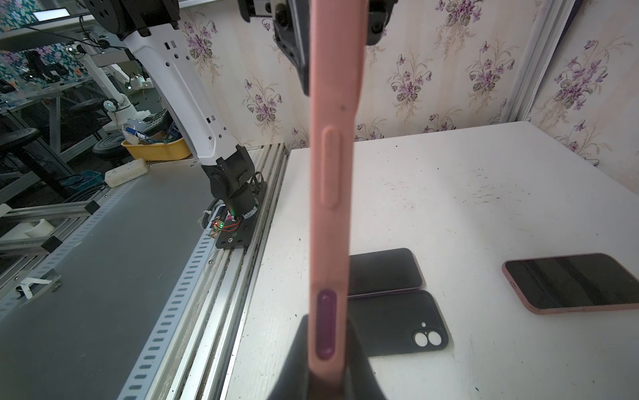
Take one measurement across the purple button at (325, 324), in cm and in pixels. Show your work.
Actual size ≈ 2.0 cm
Edges: (324, 359), (327, 289)
Apparent size = √((327 - 324)² + (359 - 289)²) = 70 px
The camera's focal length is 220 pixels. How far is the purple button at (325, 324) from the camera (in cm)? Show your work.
Distance = focal length × actual size / apparent size = 220 × 2.0 / 70 = 6.3 cm
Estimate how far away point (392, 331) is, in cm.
30.7
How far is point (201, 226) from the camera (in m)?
0.514
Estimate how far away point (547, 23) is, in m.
0.550
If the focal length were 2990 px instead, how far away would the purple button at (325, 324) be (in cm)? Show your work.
Distance = focal length × actual size / apparent size = 2990 × 2.0 / 70 = 85.4 cm
